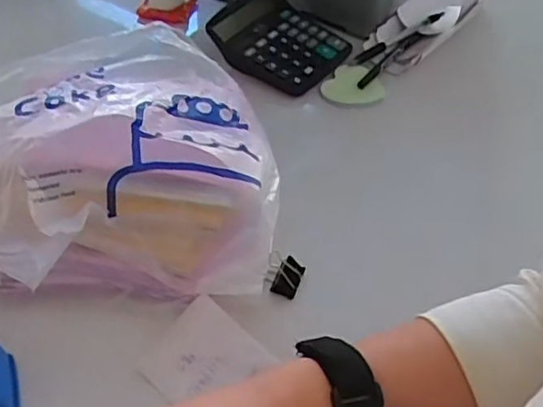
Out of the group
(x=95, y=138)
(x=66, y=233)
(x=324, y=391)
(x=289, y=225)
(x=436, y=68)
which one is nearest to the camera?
(x=324, y=391)

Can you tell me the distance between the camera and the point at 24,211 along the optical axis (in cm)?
41.6

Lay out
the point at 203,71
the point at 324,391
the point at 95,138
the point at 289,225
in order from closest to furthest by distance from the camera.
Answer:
1. the point at 324,391
2. the point at 95,138
3. the point at 203,71
4. the point at 289,225

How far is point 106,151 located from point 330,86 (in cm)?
28.9

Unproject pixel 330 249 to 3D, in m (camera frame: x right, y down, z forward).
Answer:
(0.092, 0.072, 0.955)

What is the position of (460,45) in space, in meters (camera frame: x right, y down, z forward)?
(0.222, -0.187, 0.729)

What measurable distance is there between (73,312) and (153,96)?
0.19 m

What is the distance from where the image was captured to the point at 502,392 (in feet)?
1.08

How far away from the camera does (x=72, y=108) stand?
473 mm

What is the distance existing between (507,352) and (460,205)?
0.61m

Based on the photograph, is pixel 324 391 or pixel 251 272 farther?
pixel 251 272

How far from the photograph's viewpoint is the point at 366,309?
1.02m

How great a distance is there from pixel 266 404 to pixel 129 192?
0.25 meters

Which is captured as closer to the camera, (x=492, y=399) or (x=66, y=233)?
(x=492, y=399)

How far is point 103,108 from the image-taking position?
0.46 meters

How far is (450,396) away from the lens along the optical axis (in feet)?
1.09

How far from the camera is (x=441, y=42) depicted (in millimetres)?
708

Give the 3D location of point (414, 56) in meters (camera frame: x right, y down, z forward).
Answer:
(0.161, -0.167, 0.695)

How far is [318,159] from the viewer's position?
81.0cm

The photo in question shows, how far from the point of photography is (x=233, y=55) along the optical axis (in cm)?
67.5

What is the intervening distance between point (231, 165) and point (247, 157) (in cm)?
2.4

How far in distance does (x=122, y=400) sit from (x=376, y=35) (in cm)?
49.3

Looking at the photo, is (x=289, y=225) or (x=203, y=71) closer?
(x=203, y=71)
